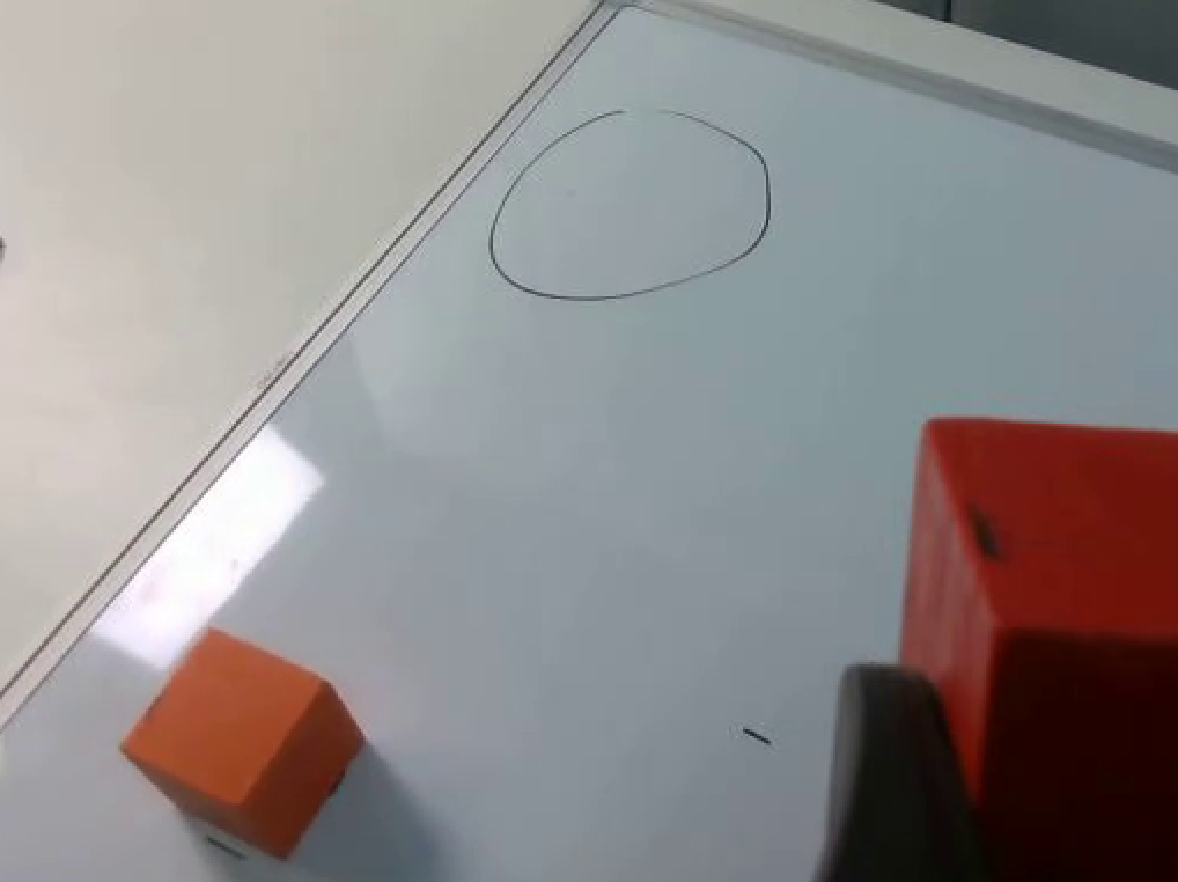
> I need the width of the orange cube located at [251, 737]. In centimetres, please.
It's about 6.7 cm across.
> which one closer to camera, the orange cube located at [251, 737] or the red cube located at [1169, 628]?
The red cube is nearer.
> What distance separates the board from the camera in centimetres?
Looks like 56.9 cm.
